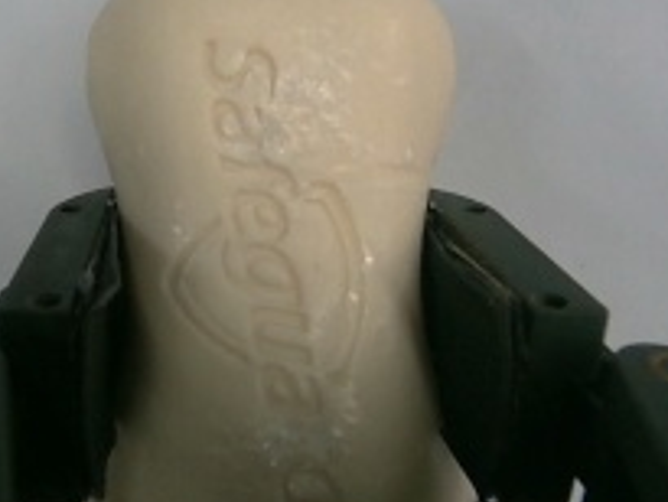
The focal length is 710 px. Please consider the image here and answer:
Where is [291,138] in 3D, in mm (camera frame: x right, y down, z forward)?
(-5, -13, 83)

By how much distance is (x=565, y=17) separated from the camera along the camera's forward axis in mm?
159

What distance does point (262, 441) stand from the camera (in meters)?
0.081

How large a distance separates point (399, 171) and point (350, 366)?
0.081 ft

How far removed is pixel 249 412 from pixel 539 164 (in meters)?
0.101

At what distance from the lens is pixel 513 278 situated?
0.081 m

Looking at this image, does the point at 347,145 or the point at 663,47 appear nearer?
the point at 347,145

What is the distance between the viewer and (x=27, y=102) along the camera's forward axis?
0.140 metres

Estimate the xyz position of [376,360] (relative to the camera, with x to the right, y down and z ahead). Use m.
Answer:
(0.004, 0.013, 0.085)

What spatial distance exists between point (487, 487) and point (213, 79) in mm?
54

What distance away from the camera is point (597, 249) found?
0.530 feet

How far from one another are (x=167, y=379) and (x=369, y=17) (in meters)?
0.050

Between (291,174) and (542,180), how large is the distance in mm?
90

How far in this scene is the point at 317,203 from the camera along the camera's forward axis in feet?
0.274

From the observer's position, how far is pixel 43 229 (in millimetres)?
84

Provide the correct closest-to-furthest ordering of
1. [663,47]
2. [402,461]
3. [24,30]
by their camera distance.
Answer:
1. [402,461]
2. [24,30]
3. [663,47]

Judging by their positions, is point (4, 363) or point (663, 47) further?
point (663, 47)

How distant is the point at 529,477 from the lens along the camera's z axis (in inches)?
3.16

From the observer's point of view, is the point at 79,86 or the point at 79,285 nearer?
the point at 79,285

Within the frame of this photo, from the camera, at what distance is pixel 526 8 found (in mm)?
157

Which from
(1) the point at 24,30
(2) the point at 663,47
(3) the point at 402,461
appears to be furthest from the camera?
(2) the point at 663,47

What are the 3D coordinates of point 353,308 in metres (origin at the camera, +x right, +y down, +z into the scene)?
(0.002, 0.006, 0.084)

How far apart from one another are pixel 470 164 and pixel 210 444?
9.6cm
